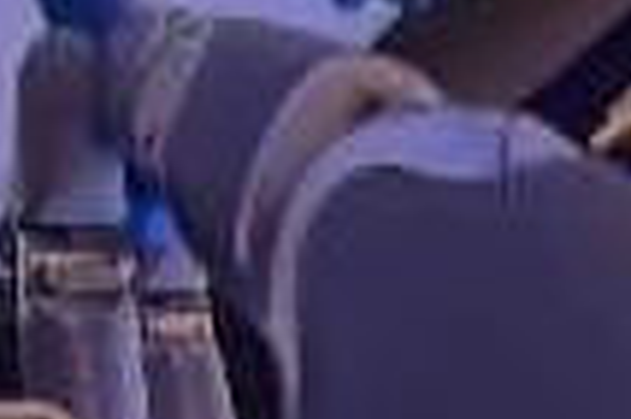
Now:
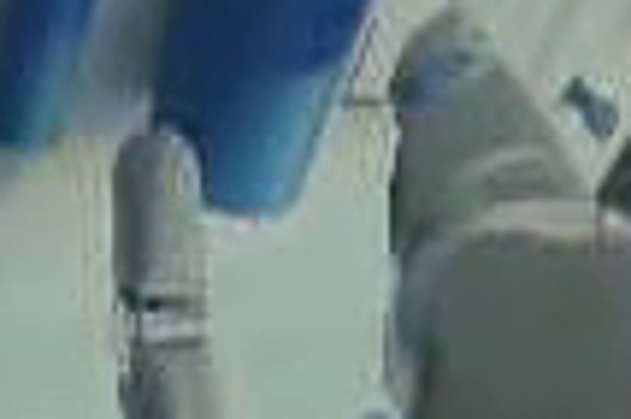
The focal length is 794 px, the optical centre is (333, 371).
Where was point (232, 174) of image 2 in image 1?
out of view
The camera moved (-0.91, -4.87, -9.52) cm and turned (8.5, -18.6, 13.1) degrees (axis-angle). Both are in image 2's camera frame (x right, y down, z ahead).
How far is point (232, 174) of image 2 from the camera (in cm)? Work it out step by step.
In image 1: out of view, so can't triangulate
Depth by eye ≈ 14.3 cm
